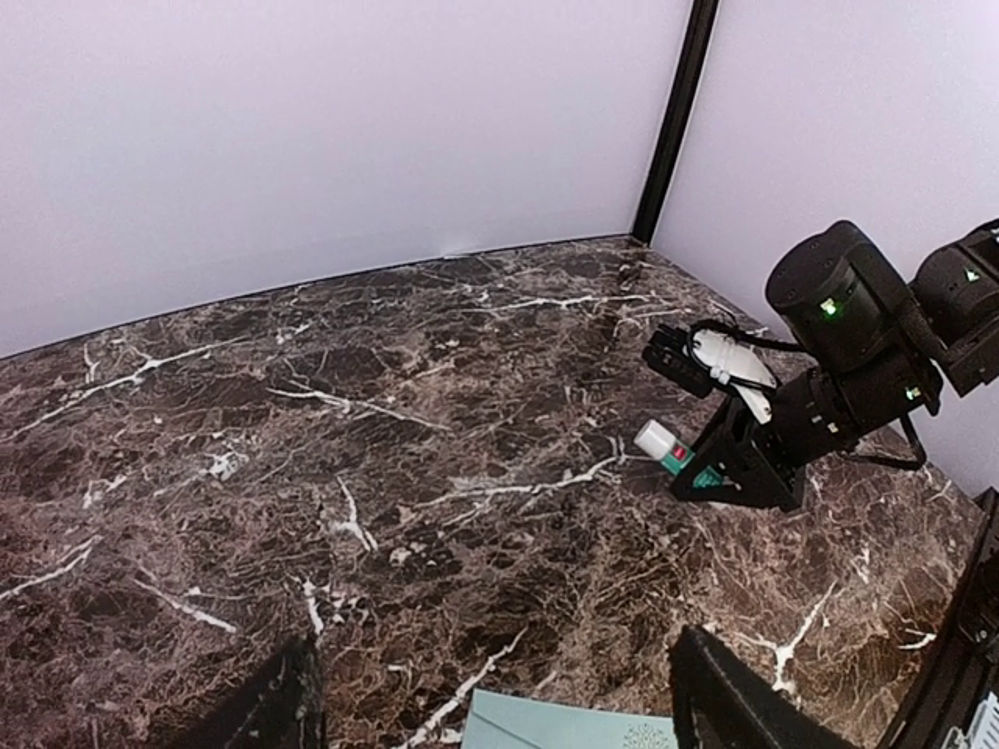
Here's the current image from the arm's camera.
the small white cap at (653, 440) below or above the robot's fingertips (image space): Above.
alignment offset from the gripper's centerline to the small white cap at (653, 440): Right: 122 mm / down: 116 mm.
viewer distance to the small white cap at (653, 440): 391 mm.
